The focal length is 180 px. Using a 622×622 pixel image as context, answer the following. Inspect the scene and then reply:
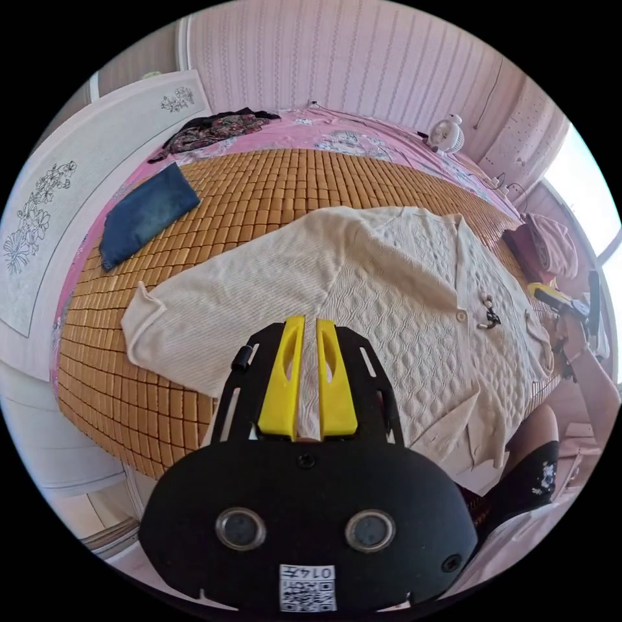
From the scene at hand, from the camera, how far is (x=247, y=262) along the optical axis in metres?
0.278

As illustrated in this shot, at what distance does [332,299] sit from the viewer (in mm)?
257

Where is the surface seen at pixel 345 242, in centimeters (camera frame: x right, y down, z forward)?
(5.7, -13.3, 30.2)

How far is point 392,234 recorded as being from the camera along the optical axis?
329 millimetres

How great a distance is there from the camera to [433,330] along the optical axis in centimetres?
25.9

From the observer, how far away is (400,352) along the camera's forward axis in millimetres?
243

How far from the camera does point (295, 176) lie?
1.279 ft

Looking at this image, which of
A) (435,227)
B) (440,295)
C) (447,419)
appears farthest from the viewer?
(435,227)

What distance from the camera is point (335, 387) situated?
0.247 feet

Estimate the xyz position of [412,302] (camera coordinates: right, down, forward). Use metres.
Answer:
(0.163, -0.026, 0.273)

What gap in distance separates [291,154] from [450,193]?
593 millimetres

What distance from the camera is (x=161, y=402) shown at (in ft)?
0.663

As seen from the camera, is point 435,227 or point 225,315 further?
point 435,227

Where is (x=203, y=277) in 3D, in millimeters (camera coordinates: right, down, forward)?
(-175, -66, 258)

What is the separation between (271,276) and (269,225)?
0.131m

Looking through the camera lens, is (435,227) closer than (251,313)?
No

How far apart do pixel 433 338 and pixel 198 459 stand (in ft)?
1.026

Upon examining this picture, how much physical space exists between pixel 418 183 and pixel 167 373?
0.811 meters

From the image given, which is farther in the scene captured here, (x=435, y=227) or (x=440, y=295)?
(x=435, y=227)

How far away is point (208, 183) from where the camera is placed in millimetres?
374

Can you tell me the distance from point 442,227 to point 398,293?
0.303 meters

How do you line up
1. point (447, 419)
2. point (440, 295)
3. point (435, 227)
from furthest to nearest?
point (435, 227) → point (440, 295) → point (447, 419)

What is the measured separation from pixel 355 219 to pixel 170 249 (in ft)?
1.235
